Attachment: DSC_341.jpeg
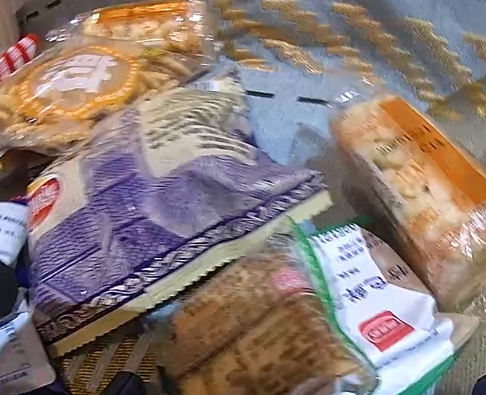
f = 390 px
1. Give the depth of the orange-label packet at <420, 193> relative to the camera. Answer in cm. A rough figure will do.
10 cm
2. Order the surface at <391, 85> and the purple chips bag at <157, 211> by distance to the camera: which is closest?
The purple chips bag at <157, 211>
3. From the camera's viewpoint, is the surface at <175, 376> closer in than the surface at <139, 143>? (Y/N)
Y
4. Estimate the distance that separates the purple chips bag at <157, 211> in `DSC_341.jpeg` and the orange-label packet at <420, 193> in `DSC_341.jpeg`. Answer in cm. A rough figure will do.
8 cm
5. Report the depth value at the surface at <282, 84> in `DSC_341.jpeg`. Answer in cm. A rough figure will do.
21 cm
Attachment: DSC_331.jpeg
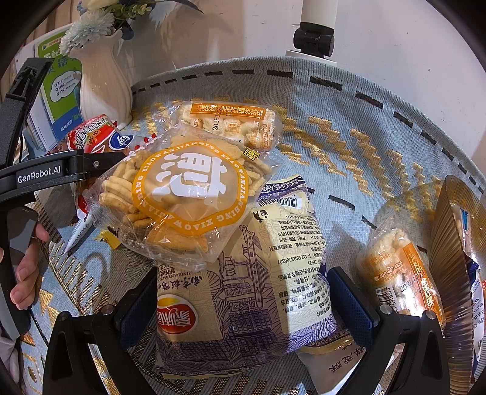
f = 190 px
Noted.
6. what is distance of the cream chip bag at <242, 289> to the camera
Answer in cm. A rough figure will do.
7 cm
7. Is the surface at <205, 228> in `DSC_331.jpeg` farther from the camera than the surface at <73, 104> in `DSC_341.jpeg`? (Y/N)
N
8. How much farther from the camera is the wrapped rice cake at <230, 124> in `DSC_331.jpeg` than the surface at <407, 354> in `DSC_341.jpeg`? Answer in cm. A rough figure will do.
2 cm
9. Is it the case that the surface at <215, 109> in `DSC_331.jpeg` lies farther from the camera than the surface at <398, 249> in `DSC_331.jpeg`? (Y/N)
Y
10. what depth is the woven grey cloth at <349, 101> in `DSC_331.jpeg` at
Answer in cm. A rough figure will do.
11 cm
